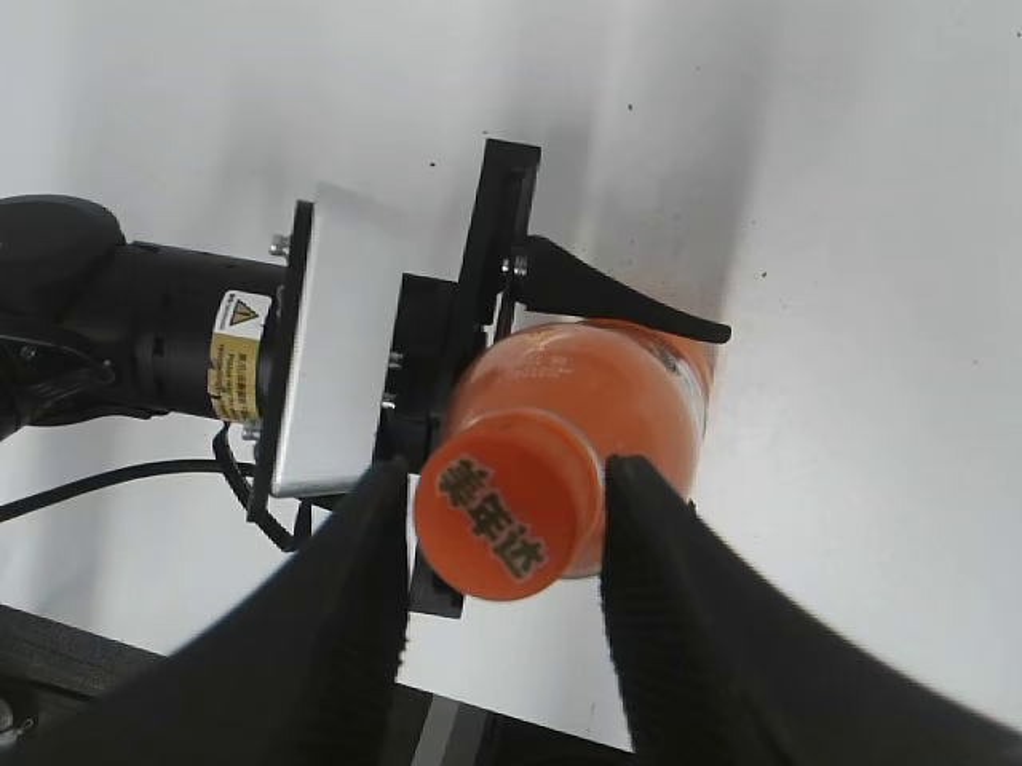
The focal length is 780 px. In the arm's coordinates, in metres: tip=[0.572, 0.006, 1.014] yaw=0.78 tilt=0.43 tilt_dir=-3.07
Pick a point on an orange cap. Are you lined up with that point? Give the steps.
Orange cap: pixel (507, 503)
Going straight down, the gripper lands at: (514, 511)
Gap right in the picture ≈ -0.001 m
Gap up in the picture ≈ 0.001 m
Picture right, in the arm's axes = (cos(yaw), sin(yaw)) = (cos(0.78), sin(0.78)) = (0.711, 0.703)
Picture up, in the arm's axes = (-sin(yaw), cos(yaw)) = (-0.703, 0.711)
Move = gap right * picture right + gap up * picture up = -0.001 * (0.711, 0.703) + 0.001 * (-0.703, 0.711) = (-0.001, 0.000) m
New position = tip + move = (0.572, 0.006) + (-0.001, 0.000) = (0.571, 0.006) m
Length of the move = sqrt((-0.001)^2 + 0.000^2) = 0.001 m
Lined up (within 0.02 m)? 0.001 < 0.02, so yes
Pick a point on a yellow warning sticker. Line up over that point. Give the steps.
Yellow warning sticker: pixel (237, 311)
Going straight down, the gripper lands at: (514, 511)
Gap right in the picture ≈ -0.120 m
Gap up in the picture ≈ 0.020 m
Picture right, in the arm's axes = (cos(yaw), sin(yaw)) = (cos(0.78), sin(0.78)) = (0.711, 0.703)
Picture up, in the arm's axes = (-sin(yaw), cos(yaw)) = (-0.703, 0.711)
Move = gap right * picture right + gap up * picture up = -0.120 * (0.711, 0.703) + 0.020 * (-0.703, 0.711) = (-0.099, -0.070) m
New position = tip + move = (0.572, 0.006) + (-0.099, -0.070) = (0.473, -0.064) m
Length of the move = sqrt((-0.099)^2 + (-0.070)^2) = 0.121 m
Lined up before moving (within 0.02 m)? 0.121 >= 0.02, so no
